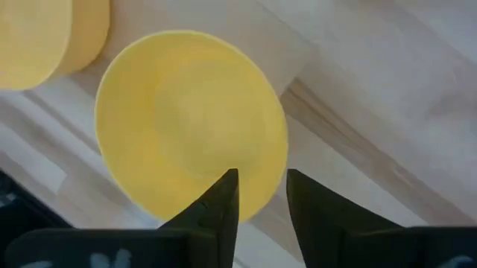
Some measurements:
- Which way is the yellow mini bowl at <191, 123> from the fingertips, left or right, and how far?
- 4.4 cm to the left
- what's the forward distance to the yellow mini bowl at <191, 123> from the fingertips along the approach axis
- 6.4 cm
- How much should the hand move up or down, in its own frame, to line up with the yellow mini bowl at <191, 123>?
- 0.4 cm up
